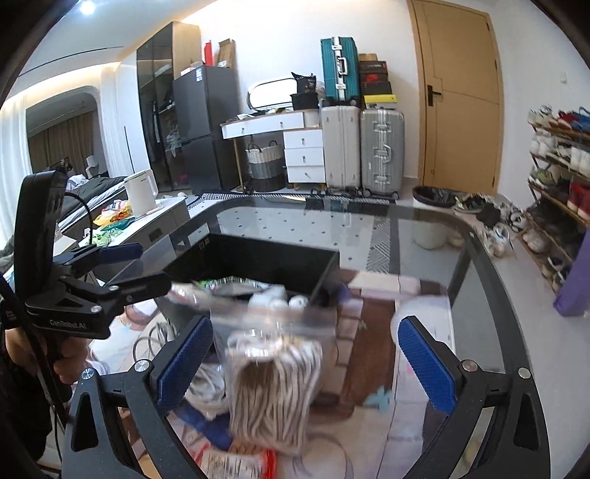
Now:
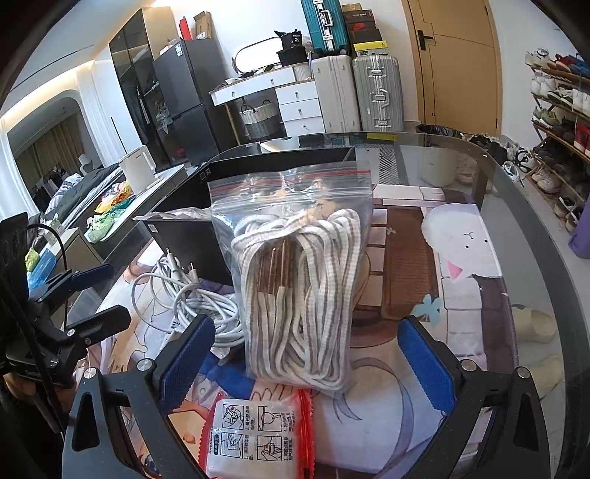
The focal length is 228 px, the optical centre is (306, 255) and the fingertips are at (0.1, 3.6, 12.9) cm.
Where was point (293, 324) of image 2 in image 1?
[267, 409]
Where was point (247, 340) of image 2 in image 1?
[231, 413]
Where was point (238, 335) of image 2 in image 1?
[225, 406]
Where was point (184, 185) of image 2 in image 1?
[183, 253]
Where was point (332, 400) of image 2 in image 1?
[292, 459]
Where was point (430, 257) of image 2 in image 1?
[392, 352]
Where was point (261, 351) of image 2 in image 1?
[242, 422]
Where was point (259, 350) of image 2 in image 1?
[240, 422]
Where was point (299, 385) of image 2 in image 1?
[267, 447]
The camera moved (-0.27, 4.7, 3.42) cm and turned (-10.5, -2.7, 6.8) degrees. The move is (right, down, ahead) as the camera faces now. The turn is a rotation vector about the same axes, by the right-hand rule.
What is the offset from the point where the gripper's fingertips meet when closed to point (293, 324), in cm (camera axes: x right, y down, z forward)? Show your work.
In image 1: (267, 409)
Lens distortion: too large to triangulate
Depth ≈ 10.7 cm
Right of the camera = (x - centre x) * depth / focal length = (293 - 306) * 10.7 / 228 = -0.6 cm
Down from the camera = (y - centre y) * depth / focal length = (324 - 255) * 10.7 / 228 = 3.2 cm
Offset = (right, down, depth) - fingertips = (-0.6, 3.2, 10.7) - (0.1, 3.6, 12.9) = (-0.7, -0.4, -2.2) cm
Would closing now pinch that exact spot? yes
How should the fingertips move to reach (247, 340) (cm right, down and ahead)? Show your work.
In image 1: (231, 413)
Lens distortion: too large to triangulate
Depth ≈ 11.3 cm
Right of the camera ≈ -3.2 cm
Down from the camera ≈ 4.6 cm
Offset = (right, down, depth) - fingertips = (-3.2, 4.6, 11.3) - (0.1, 3.6, 12.9) = (-3.3, 1.0, -1.6) cm
Would closing now pinch that exact spot? maybe
